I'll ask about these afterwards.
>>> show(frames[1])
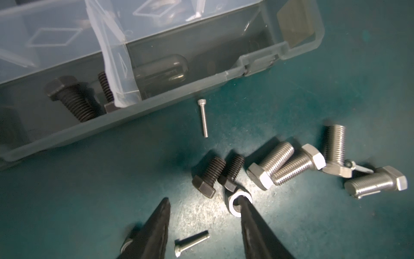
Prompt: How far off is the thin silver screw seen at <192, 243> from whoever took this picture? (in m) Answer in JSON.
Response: {"value_m": 0.144}

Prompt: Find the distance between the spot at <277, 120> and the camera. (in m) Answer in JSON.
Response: {"value_m": 0.158}

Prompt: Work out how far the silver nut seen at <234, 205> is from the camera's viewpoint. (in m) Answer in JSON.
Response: {"value_m": 0.144}

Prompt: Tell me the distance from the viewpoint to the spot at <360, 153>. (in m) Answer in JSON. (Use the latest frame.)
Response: {"value_m": 0.172}

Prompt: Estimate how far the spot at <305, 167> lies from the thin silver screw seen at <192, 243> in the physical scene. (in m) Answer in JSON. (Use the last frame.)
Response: {"value_m": 0.132}

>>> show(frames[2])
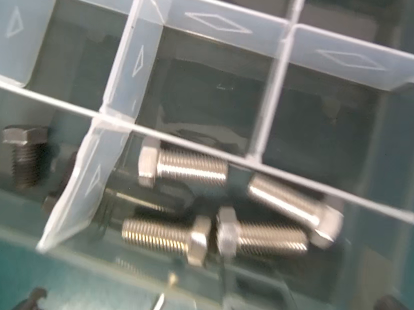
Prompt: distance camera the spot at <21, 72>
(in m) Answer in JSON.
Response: {"value_m": 0.197}

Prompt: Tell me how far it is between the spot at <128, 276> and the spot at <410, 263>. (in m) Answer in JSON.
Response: {"value_m": 0.160}

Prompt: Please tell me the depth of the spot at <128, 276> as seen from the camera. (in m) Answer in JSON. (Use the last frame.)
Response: {"value_m": 0.161}

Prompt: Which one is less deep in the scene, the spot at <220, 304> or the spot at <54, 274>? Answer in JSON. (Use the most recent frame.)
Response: {"value": "spot at <220, 304>"}

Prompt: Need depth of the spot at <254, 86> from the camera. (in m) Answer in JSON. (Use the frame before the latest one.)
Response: {"value_m": 0.153}

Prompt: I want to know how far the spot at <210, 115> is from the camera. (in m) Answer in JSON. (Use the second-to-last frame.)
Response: {"value_m": 0.148}

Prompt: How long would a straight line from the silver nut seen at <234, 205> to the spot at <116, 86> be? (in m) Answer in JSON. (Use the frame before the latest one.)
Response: {"value_m": 0.138}

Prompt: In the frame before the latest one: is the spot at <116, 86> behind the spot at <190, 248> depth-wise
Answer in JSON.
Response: {"value": false}

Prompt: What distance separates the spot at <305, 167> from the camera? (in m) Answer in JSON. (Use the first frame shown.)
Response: {"value_m": 0.143}

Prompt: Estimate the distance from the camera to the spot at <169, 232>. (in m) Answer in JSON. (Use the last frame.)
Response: {"value_m": 0.188}

